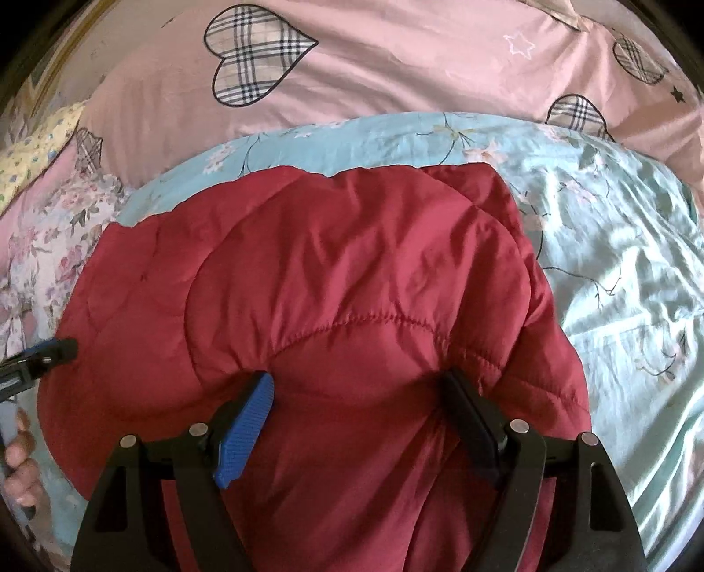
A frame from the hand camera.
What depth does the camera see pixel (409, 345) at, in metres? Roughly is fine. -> 0.11 m.
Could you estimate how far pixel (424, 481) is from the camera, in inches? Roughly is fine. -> 3 in.
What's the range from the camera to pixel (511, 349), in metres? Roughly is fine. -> 0.10 m.
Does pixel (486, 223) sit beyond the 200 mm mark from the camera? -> No.
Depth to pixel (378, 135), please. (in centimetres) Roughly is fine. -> 35 cm.
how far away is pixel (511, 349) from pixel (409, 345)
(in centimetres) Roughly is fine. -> 5 cm.
